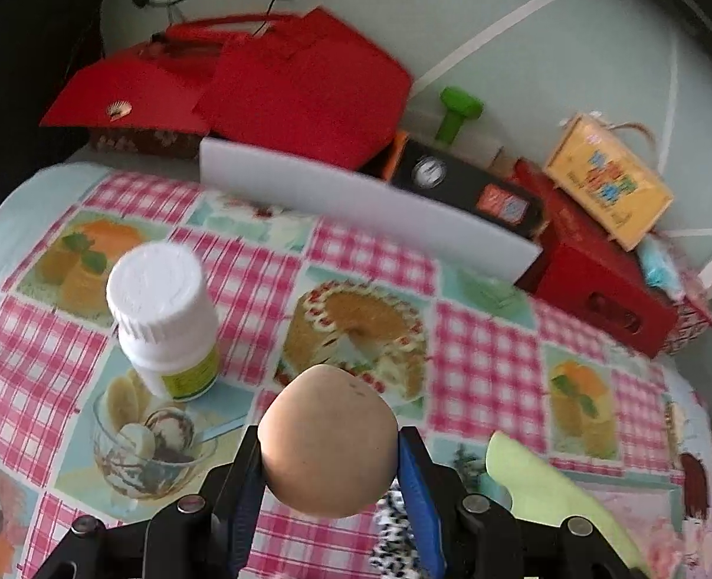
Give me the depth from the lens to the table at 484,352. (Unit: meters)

The depth is 0.309 meters.

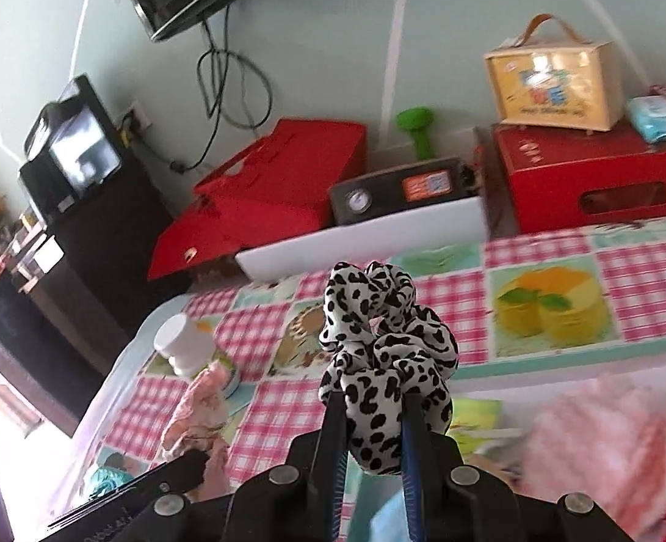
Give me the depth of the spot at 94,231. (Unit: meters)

The depth is 0.732 meters.

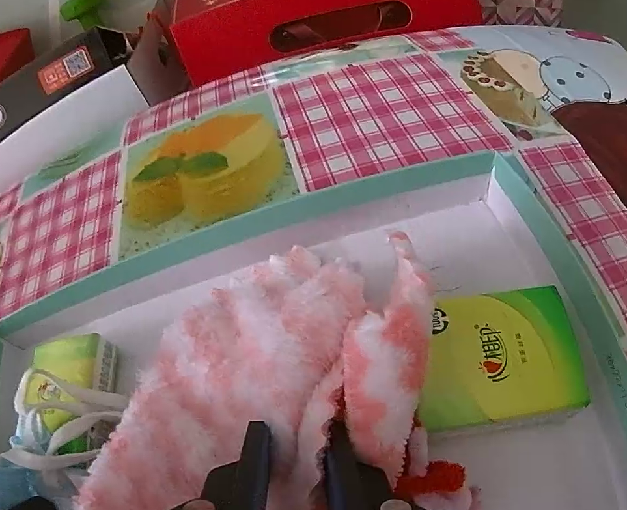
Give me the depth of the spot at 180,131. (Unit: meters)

The depth is 0.276 meters.

